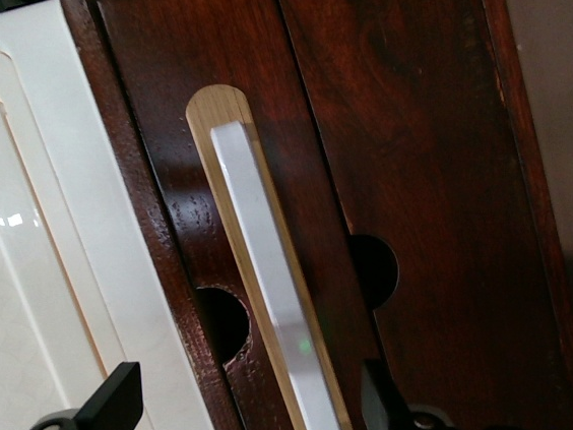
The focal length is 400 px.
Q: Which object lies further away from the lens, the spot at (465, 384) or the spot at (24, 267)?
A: The spot at (465, 384)
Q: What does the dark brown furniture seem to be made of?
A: Dark, glossy wood
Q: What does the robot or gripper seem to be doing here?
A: Reaching toward a wooden cabinet
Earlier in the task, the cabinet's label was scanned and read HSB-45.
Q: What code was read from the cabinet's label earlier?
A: The code read from the cabinet's label was HSB-45.
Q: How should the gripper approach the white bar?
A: Line the jaws up on either side of the bar and close them gently so the surfaces nearby don't get scratched.
